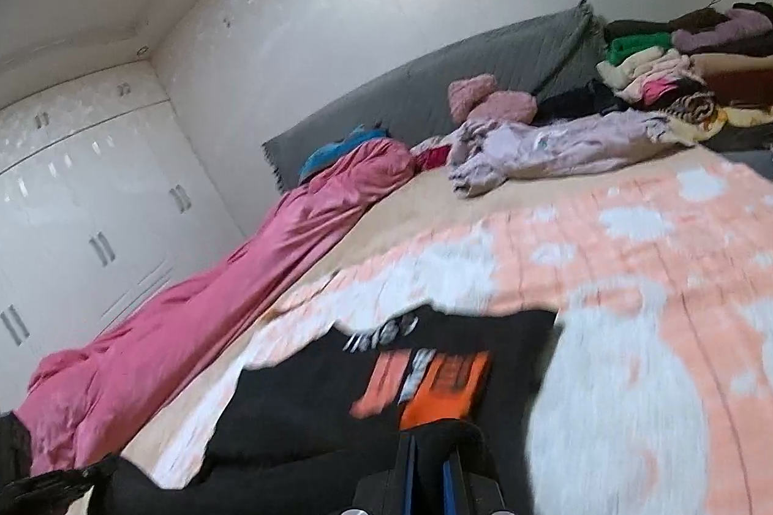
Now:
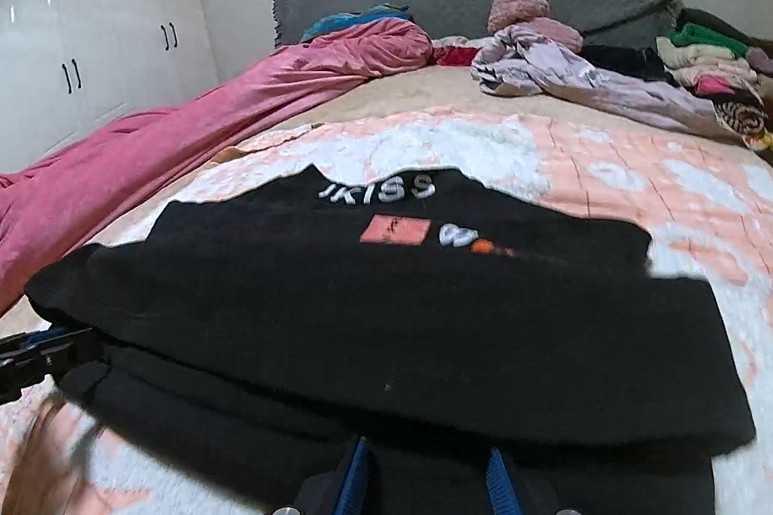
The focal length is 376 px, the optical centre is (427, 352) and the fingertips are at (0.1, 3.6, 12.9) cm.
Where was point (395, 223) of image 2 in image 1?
[391, 357]
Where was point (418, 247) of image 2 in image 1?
[402, 373]
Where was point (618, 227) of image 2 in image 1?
[527, 317]
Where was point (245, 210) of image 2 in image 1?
[299, 365]
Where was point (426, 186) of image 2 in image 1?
[411, 323]
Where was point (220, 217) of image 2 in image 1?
[281, 374]
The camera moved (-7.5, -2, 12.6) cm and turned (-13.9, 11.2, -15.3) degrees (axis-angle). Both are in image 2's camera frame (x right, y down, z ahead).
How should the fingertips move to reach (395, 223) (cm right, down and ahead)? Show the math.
Same point in image 1: (391, 357)
Lens distortion: small
With the camera's turn undone = (391, 357) rotated by (13.9, -11.2, 15.3) degrees = (325, 243)
Disparity in x = 325 − 395 = -70 px
Pixels from centre = 325 − 427 = -102 px
Depth = (focal length × move right − pixels from centre × move ahead) / disparity = (376 × (-7.5) − (-102) × 12.6) / (-70) = (-2820 − (-1285.2)) / (-70) = -1534.8 / (-70) = 21.9 cm
Right of the camera ≈ -1.9 cm
Down from the camera ≈ -7.9 cm
Offset = (right, down, depth) − fingertips = (-1.9, -7.9, 21.9) − (0.1, 3.6, 12.9) = (-2.0, -11.5, 9.0) cm
Between the fingers? no
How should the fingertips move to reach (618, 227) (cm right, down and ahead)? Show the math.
Same point in image 1: (527, 317)
Lens distortion: too large to triangulate
Estimated depth ≈ 19.9 cm
Right of the camera ≈ 11.6 cm
Down from the camera ≈ -7.6 cm
Offset = (right, down, depth) − fingertips = (11.6, -7.6, 19.9) − (0.1, 3.6, 12.9) = (11.5, -11.2, 7.0) cm
Between the fingers? no
